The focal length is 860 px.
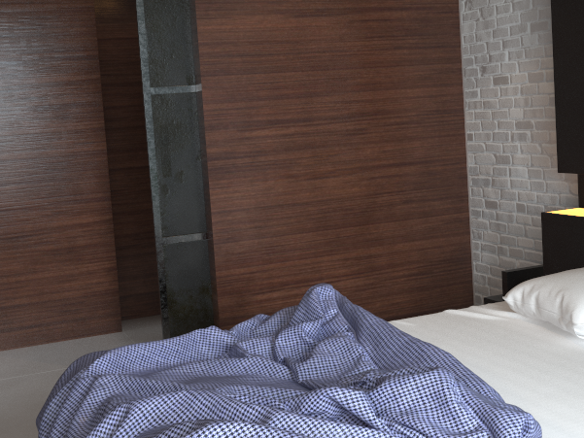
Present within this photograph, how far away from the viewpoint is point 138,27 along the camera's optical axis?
4086 mm

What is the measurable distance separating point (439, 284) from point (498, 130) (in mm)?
907

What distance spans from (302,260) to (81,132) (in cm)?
167

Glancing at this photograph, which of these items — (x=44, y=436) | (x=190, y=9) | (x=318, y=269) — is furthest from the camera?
(x=318, y=269)

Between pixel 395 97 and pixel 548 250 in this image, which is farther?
pixel 395 97

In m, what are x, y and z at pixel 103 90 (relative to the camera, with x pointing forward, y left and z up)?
(5.46, 1.21, 0.83)

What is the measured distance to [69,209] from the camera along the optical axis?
5147 mm

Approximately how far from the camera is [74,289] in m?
5.20

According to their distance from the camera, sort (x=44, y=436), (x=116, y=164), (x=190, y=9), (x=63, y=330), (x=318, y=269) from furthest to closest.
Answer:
(x=116, y=164), (x=63, y=330), (x=318, y=269), (x=190, y=9), (x=44, y=436)

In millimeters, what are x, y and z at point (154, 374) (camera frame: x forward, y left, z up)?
(2576, 414, -465)

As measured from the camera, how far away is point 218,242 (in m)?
4.25

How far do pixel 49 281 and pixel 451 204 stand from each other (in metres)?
2.41

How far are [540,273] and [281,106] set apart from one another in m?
1.52

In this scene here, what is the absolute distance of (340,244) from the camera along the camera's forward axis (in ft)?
14.9

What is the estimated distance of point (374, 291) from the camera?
4639 mm

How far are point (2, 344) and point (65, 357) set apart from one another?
50 cm

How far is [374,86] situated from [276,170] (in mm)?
710

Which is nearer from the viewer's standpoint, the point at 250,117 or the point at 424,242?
the point at 250,117

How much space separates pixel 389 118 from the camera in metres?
4.58

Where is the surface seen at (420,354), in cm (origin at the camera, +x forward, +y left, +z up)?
(241, -36, -38)

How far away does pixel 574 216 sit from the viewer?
3664 mm

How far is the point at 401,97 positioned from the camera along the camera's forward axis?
460 cm

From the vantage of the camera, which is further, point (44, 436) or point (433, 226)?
point (433, 226)
